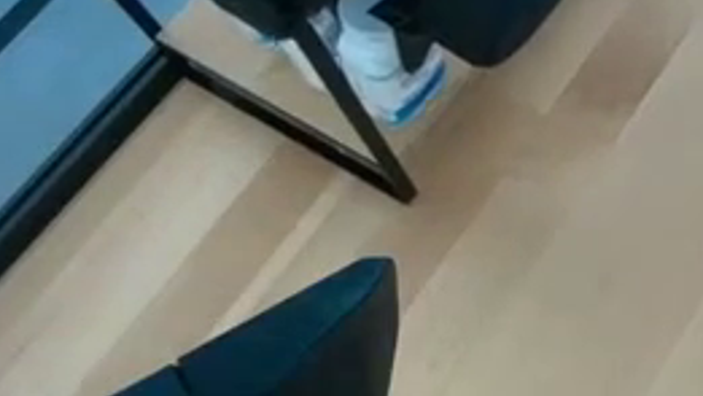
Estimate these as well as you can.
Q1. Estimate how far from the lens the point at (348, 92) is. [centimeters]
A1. Maybe 43.6 cm.

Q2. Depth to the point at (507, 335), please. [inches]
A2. Its depth is about 19.0 in.

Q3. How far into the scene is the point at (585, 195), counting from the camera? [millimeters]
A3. It's about 502 mm away.

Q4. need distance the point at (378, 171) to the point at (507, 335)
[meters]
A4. Close to 0.120 m.

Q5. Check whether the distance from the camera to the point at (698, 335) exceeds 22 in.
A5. no

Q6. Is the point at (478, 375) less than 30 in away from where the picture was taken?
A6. yes

